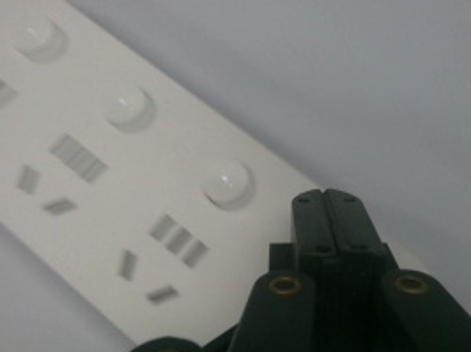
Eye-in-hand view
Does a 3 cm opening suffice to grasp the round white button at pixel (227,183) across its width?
Yes.
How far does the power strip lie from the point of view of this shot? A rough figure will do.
The power strip lies at roughly 11 cm from the camera.
